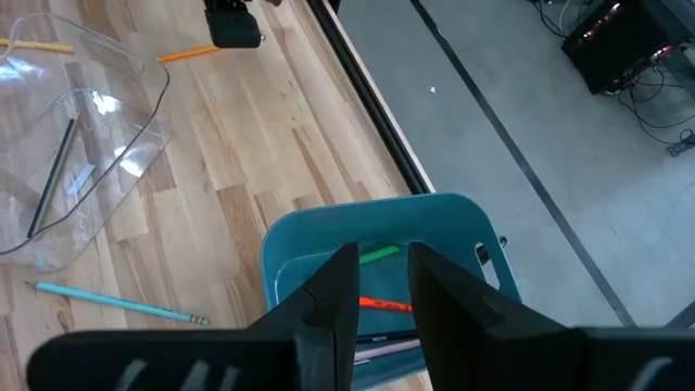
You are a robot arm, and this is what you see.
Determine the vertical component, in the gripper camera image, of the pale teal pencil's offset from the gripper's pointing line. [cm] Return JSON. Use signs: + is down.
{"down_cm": 16.2}
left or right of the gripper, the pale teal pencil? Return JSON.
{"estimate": "left"}
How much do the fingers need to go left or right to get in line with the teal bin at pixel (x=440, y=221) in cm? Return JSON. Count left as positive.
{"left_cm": -10.4}
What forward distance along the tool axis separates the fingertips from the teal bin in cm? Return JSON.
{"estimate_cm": 33.7}
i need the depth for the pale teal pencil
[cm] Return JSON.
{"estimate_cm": 36.6}
